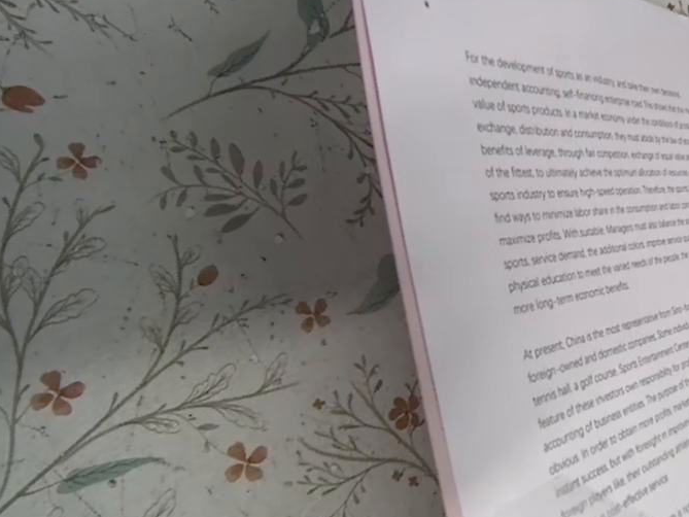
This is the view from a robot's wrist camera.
Q1. Which one is farther, camera-wise: the surface at (273, 368) or the surface at (493, 60)?
A1. the surface at (273, 368)

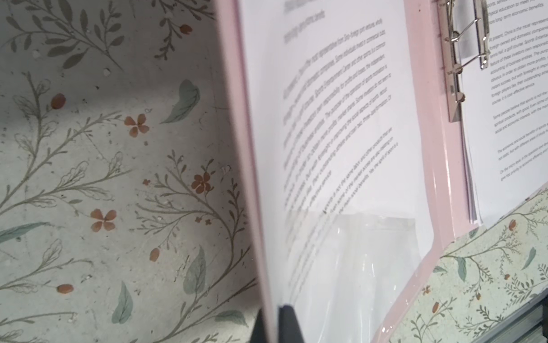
Q2. Which one is farther, camera-wise: the surface at (530, 172) or the surface at (200, 72)?
A2. the surface at (530, 172)

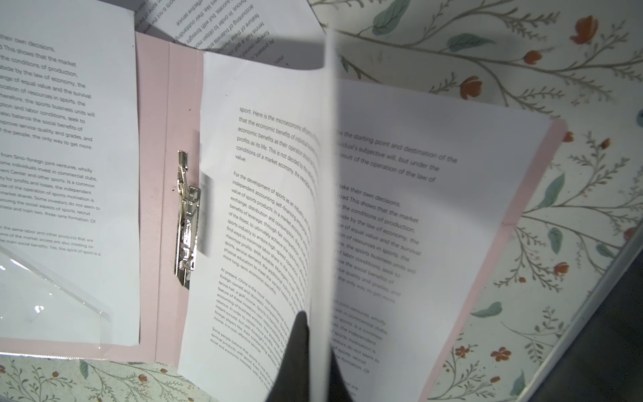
Q3. Which one is farther, camera-wise: the surface at (524, 218) or the surface at (47, 255)?
A3. the surface at (47, 255)

